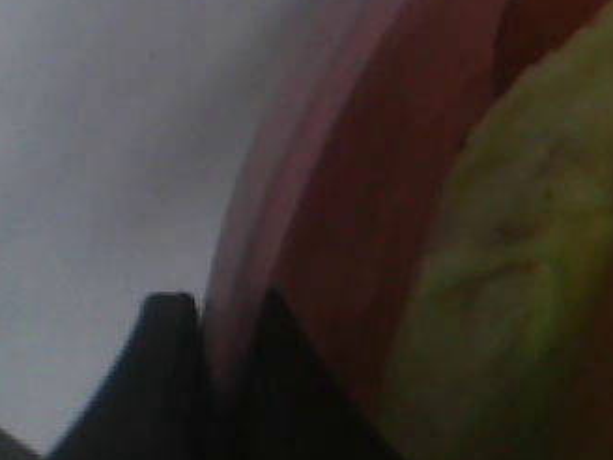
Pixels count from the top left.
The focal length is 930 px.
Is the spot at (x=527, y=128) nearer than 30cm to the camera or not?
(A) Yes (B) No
A
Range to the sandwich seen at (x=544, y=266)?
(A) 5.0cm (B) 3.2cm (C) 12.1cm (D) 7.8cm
C
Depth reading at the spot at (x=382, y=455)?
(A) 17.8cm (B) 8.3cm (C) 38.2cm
B
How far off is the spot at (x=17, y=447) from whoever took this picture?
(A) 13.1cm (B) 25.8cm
B
